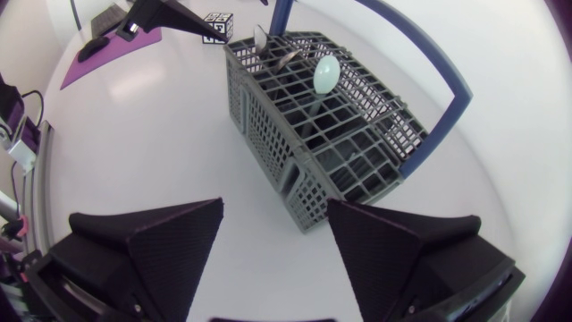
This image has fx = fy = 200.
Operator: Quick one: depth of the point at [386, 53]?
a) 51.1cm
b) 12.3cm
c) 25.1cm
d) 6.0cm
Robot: a
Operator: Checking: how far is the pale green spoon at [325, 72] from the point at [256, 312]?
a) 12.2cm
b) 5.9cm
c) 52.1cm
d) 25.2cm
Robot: d
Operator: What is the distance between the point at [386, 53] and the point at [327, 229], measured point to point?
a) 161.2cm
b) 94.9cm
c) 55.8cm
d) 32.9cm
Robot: c
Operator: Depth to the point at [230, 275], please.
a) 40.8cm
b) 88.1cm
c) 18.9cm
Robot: c
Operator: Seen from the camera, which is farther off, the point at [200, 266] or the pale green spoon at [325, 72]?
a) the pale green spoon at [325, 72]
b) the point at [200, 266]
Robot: a
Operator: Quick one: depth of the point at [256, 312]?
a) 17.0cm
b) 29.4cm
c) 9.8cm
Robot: a
